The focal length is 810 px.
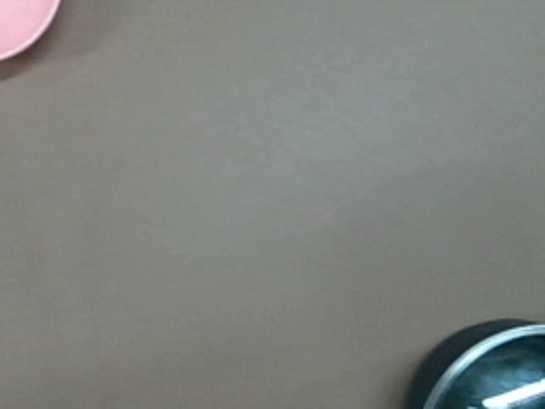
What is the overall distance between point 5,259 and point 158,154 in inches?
5.82

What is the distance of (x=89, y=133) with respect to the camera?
633 mm

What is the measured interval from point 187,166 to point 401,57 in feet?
0.598

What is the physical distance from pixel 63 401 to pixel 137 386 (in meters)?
0.060

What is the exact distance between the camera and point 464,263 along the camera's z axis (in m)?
0.642

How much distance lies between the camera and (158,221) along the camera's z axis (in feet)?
2.080

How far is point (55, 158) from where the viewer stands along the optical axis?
63.1cm

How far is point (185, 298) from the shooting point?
63.0cm

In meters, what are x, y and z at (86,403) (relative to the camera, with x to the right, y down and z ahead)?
(-0.147, 0.158, 0.623)

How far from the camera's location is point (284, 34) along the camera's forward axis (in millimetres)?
641

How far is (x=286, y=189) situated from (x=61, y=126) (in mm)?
182

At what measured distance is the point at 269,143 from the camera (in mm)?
639

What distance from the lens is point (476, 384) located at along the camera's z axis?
0.519m

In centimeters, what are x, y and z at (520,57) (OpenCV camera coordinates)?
(18.4, -10.9, 64.6)

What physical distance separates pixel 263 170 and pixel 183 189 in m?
0.064

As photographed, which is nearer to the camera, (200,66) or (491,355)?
(491,355)

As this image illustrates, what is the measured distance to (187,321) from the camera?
0.629 m

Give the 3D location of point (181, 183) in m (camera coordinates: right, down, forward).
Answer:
(-0.072, -0.016, 0.636)

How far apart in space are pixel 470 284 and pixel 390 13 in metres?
0.215

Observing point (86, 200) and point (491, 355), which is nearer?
point (491, 355)

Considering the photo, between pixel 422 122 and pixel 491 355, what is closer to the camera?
pixel 491 355
